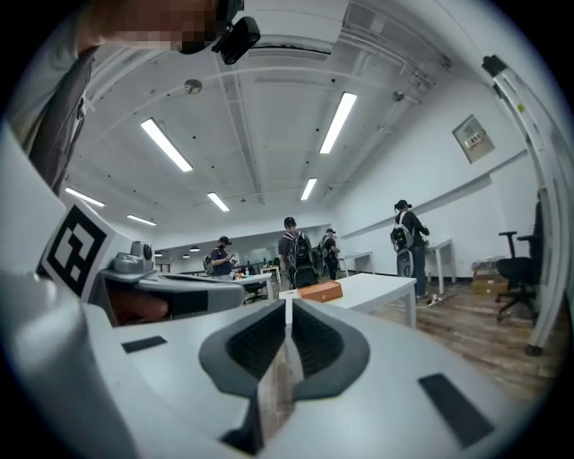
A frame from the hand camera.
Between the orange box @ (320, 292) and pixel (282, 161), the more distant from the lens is pixel (282, 161).
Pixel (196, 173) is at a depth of 9.8 ft.
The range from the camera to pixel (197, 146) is 7.3 ft.
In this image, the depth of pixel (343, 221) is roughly 15.5 ft.
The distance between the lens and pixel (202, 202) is 13.8 ft.
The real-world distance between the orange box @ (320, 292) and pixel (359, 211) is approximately 12.3 ft.
